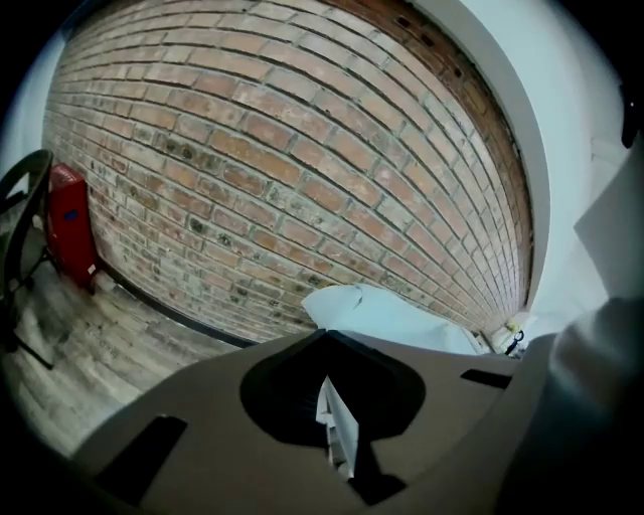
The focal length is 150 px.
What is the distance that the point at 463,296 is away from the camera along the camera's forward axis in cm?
62.2

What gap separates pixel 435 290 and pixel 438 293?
39 mm

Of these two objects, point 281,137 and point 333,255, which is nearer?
point 281,137

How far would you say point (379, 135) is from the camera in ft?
0.89

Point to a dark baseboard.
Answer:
[170,312]

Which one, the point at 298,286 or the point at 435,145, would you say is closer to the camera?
the point at 435,145

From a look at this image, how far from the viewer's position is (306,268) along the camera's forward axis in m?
0.45

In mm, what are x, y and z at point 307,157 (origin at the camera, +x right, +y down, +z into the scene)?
(-35, -214, 293)

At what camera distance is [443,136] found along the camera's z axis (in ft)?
0.86

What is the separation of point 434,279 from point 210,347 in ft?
3.48

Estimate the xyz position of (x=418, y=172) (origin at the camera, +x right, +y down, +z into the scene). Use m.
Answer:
(0.237, -0.211, 0.317)

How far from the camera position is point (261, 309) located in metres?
0.54

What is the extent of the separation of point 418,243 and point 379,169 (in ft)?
0.85

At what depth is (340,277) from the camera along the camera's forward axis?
18.64 inches

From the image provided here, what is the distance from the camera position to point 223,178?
0.29m

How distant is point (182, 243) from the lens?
14.50 inches

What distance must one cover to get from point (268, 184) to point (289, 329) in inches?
22.43

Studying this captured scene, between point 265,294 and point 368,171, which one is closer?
point 368,171
